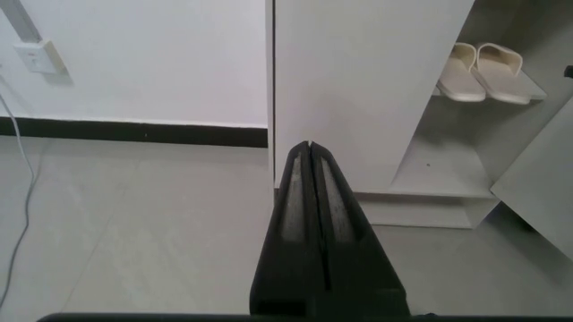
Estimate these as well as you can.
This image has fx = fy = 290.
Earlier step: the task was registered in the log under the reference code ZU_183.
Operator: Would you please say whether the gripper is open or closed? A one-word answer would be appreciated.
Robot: Closed
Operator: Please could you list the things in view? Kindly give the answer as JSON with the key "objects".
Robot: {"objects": ["black gripper", "white cabinet", "pair of light-coloured slippers", "grey floor", "white wall", "black skirting board", "wall socket", "cable"]}
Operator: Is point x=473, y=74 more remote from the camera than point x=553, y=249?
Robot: no
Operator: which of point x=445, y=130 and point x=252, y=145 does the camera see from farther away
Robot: point x=252, y=145
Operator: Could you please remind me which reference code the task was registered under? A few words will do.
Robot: Reference code ZU_183
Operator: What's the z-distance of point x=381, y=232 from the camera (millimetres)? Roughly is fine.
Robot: roughly 703 mm
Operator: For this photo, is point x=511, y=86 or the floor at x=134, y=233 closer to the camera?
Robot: point x=511, y=86
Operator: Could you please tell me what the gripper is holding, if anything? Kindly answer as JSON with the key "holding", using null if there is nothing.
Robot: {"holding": null}
